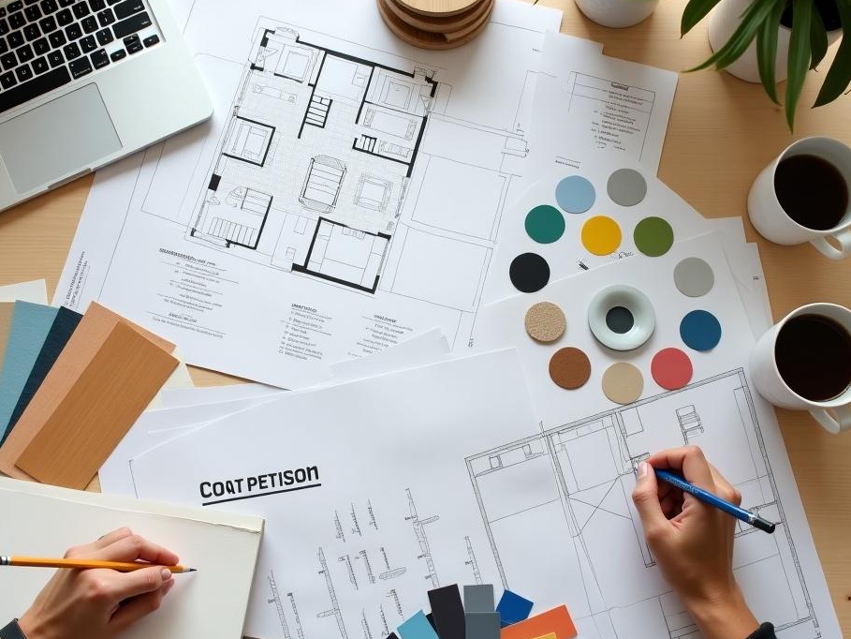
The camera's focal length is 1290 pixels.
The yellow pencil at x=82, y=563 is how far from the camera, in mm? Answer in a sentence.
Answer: The yellow pencil at x=82, y=563 has a depth from the camera of 998 millimeters.
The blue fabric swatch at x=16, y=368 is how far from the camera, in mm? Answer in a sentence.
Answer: The blue fabric swatch at x=16, y=368 has a depth from the camera of 1095 millimeters.
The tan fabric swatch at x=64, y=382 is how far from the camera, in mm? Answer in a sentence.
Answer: The tan fabric swatch at x=64, y=382 has a depth from the camera of 1092 millimeters.
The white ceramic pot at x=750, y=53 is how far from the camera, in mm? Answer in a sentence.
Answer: The white ceramic pot at x=750, y=53 has a depth from the camera of 1110 millimeters.
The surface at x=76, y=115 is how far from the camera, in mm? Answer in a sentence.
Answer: The surface at x=76, y=115 has a depth from the camera of 1108 millimeters.
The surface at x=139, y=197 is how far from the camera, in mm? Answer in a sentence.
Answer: The surface at x=139, y=197 has a depth from the camera of 1122 millimeters.
